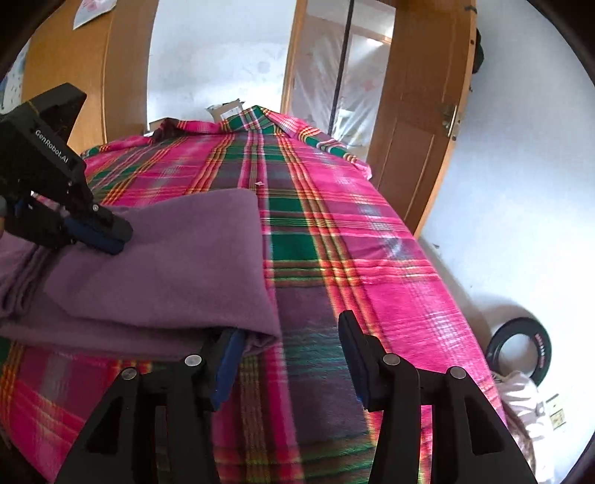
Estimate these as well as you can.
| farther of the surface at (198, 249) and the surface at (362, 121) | surface at (362, 121) |
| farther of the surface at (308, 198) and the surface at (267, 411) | surface at (308, 198) |
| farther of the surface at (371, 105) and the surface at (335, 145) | surface at (371, 105) |
